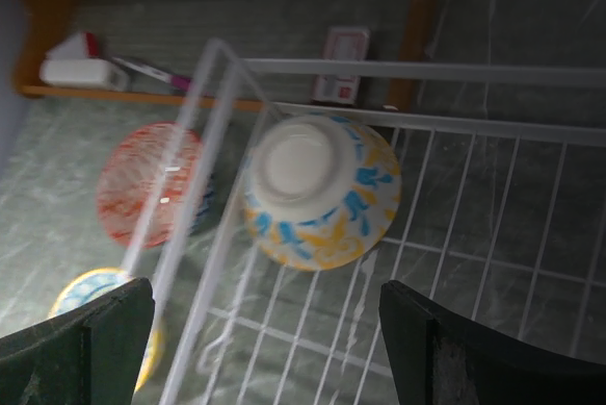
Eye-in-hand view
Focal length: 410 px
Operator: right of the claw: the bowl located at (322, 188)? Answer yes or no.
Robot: Yes.
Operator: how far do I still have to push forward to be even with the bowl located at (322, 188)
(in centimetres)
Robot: 10.2 cm.
